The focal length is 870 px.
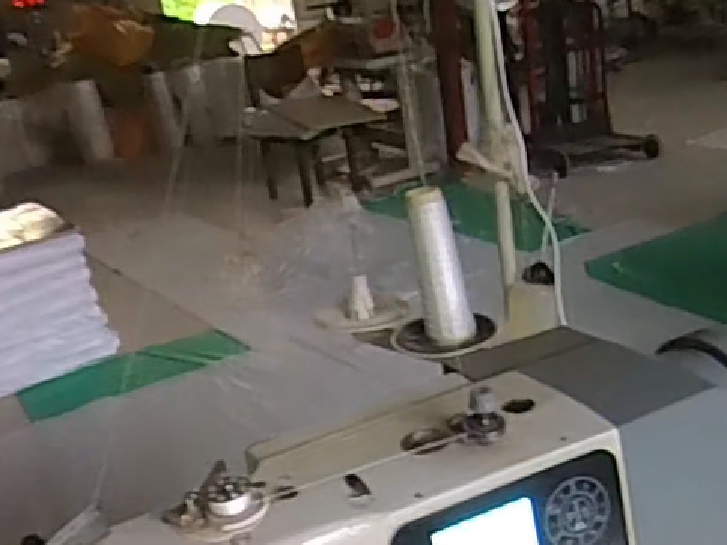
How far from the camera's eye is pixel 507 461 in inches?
19.15

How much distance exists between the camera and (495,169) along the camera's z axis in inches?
32.91

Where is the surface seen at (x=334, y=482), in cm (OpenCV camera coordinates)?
(-1.6, 11.8, 48.6)

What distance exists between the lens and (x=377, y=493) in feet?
1.55

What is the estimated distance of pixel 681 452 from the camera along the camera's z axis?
1.900ft

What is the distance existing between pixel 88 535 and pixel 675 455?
1.233 ft

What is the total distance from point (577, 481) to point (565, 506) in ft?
0.05

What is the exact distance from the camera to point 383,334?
1.05m

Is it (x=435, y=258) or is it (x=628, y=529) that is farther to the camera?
(x=435, y=258)

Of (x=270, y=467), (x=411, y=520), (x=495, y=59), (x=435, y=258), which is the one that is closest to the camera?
(x=411, y=520)

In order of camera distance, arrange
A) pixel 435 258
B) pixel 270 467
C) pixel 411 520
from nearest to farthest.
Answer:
pixel 411 520
pixel 270 467
pixel 435 258

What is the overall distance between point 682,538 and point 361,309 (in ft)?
1.78

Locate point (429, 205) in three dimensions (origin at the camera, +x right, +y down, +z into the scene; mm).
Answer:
(70, -70, 911)

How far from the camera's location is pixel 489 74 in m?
0.81

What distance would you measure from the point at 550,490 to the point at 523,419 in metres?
0.05

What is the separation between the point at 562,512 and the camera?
0.49m

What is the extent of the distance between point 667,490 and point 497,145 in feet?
1.20

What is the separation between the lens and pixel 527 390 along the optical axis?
56.3 cm

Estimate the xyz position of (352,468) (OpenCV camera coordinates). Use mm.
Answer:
(-6, 112, 494)

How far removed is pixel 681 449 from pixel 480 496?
7.17 inches

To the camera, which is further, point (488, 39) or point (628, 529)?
point (488, 39)

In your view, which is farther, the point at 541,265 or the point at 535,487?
the point at 541,265

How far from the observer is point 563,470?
49.3cm
